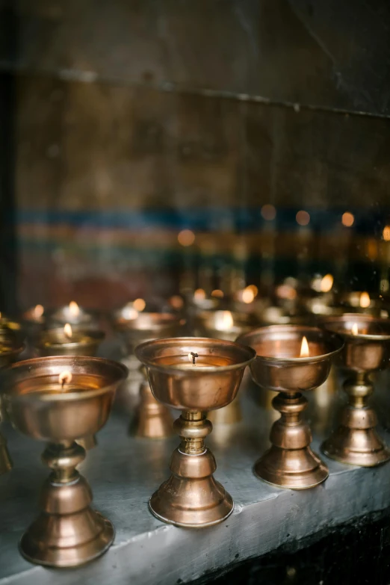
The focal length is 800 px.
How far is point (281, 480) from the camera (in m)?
0.491
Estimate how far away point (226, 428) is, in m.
0.574
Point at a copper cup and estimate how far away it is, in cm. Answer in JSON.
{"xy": [192, 423], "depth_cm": 45.5}
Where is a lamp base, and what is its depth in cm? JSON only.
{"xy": [66, 515], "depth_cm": 42.2}
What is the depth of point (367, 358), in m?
0.516
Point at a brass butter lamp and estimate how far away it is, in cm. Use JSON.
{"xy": [60, 423], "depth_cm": 40.2}
